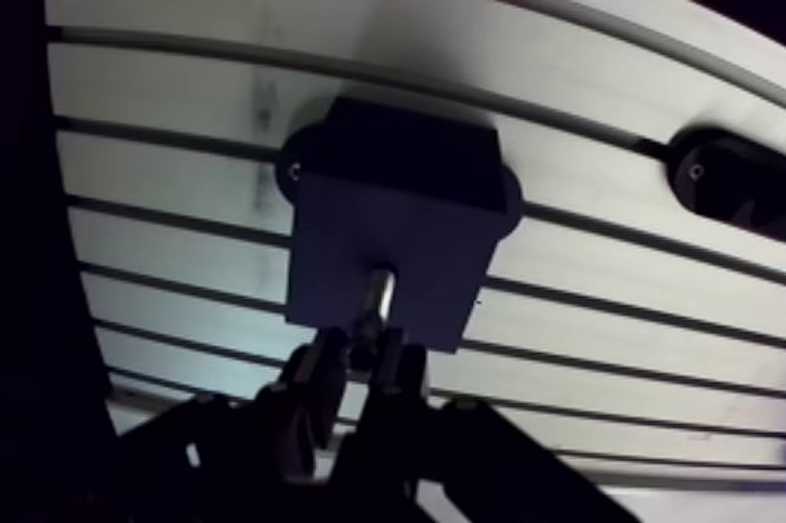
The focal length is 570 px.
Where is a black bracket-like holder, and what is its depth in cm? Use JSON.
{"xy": [399, 185], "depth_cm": 19.3}
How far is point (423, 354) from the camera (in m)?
0.165
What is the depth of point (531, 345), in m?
0.343
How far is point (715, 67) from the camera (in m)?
0.231
